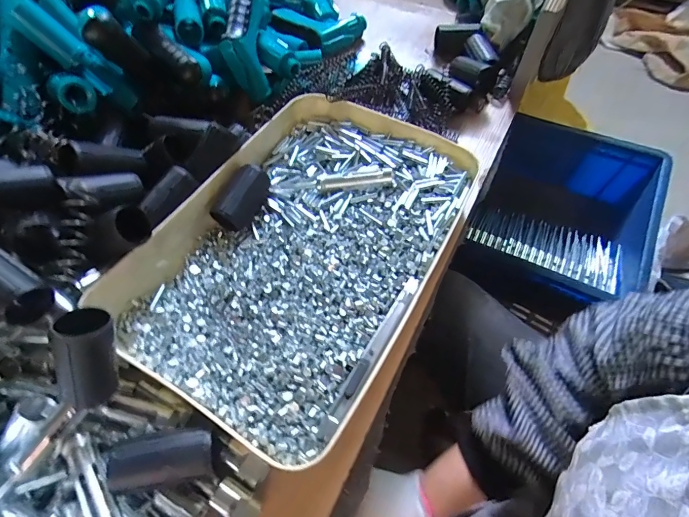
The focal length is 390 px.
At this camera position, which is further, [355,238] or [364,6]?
[364,6]

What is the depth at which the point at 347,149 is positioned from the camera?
424 millimetres

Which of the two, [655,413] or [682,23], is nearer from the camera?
[655,413]

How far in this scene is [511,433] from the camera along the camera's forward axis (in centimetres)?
33.4

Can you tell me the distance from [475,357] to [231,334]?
0.29 metres

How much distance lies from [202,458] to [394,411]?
57.9cm

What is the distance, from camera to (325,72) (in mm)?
482

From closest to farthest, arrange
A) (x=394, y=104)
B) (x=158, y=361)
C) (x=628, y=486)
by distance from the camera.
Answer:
(x=628, y=486), (x=158, y=361), (x=394, y=104)

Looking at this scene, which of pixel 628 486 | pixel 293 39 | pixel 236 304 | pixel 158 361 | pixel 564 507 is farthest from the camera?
pixel 293 39

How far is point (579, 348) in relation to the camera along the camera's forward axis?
0.33m

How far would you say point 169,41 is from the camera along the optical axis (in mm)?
434

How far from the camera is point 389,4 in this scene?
648 mm

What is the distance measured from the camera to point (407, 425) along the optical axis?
743 millimetres

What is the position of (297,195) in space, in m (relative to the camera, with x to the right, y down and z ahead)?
(-0.048, -0.064, 0.397)

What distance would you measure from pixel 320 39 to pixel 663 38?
1.62 meters

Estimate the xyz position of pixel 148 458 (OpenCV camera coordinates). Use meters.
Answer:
(-0.121, 0.124, 0.240)

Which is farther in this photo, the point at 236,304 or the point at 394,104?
the point at 394,104

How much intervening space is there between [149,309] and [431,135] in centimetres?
31.6

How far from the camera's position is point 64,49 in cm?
38.6

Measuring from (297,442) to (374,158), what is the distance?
0.28 metres

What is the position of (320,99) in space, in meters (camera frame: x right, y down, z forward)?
(-0.027, -0.177, 0.433)

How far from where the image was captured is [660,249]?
73.3cm

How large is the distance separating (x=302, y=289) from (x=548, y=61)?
2.319 ft
